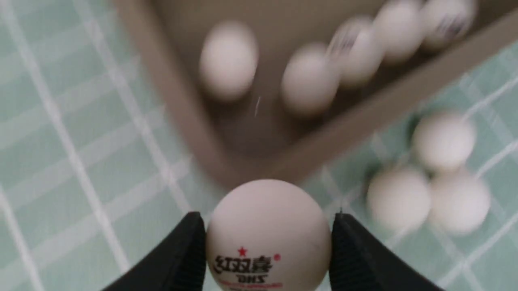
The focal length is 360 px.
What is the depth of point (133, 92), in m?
0.250
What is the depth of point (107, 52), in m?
0.255
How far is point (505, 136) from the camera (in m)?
0.278
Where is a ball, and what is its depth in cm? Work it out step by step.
Location: (268, 233)
Edge pixels: (206, 235), (330, 235)
Apparent span = 330 − 206 = 124 px
Actual span ≈ 3.7 cm
Depth = focal length × actual span ÷ apparent span = 360 × 3.7 ÷ 124 = 10.7 cm
